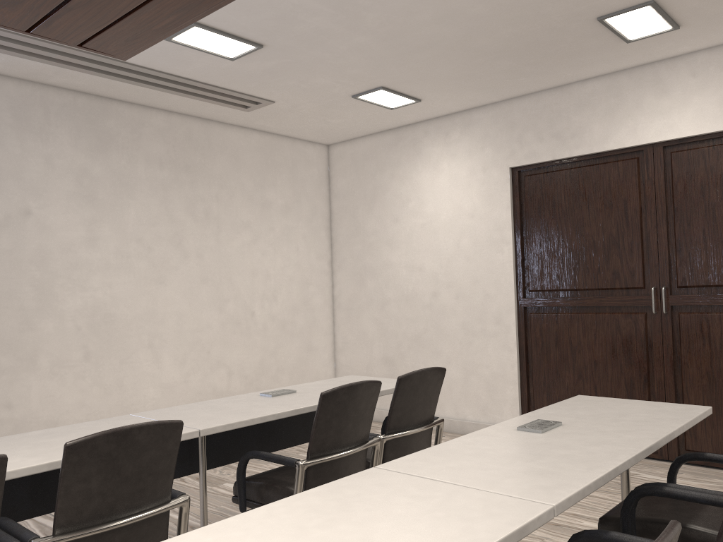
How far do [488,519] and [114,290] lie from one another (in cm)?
421

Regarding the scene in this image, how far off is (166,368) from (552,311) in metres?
3.26

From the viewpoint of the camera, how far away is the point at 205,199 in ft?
18.5

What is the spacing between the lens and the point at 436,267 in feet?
19.3

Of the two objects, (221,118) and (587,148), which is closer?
(587,148)

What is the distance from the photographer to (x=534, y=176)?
17.3ft

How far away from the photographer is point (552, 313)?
517cm

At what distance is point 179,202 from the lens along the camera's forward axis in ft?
17.8

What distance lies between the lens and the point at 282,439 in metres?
3.54

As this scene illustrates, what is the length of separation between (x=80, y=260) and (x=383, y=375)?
3.04 m

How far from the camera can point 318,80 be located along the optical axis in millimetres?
4758

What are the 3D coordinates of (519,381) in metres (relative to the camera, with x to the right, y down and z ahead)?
(1.34, 0.94, 5.33)

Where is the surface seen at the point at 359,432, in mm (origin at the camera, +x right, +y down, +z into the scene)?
(-8, 700, 2720)

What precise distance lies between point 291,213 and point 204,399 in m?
2.04

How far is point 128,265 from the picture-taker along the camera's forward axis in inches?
199

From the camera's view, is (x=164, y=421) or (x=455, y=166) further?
(x=455, y=166)

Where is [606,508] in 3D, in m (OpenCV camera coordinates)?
(1.44, 1.39, 3.66)

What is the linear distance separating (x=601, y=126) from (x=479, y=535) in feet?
13.8

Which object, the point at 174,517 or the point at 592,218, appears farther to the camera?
the point at 592,218

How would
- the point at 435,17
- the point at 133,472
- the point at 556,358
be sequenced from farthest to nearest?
the point at 556,358 → the point at 435,17 → the point at 133,472

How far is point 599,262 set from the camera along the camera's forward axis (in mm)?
4908

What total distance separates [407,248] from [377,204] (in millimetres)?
604

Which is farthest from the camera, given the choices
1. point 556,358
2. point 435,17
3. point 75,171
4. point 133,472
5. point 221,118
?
point 221,118
